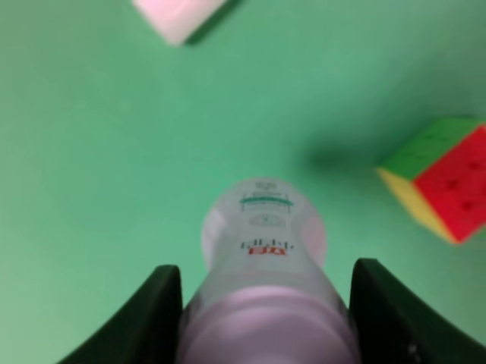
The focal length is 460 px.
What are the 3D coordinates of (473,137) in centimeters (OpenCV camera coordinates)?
(13.3, -2.4, 26.8)

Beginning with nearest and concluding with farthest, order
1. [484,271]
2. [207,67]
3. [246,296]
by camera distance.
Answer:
[246,296], [207,67], [484,271]

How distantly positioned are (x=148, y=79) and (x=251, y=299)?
243mm

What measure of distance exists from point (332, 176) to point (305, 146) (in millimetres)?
31

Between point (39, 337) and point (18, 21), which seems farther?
point (39, 337)

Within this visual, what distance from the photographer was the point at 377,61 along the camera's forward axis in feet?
1.06

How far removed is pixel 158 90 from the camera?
313 millimetres

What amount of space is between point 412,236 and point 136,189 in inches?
8.24

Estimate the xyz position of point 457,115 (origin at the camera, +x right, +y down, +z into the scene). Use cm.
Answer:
(15.6, -4.7, 33.7)

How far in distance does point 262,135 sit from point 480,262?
0.20 meters

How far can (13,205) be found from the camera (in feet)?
1.04

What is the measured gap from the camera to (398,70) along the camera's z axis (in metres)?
0.33

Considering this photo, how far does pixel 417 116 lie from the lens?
0.34 meters

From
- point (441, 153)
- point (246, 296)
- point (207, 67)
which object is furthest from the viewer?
point (207, 67)

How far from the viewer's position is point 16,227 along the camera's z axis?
0.32 metres

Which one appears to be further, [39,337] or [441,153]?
[39,337]

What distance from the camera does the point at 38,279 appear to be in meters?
0.33

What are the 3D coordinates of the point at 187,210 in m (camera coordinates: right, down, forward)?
(-0.040, 0.023, 0.332)

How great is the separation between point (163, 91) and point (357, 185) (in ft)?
0.51

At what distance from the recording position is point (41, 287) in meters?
0.33

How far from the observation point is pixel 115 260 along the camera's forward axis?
33.3 cm

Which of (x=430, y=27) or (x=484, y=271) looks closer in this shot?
(x=430, y=27)

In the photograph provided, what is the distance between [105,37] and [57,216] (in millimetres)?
126
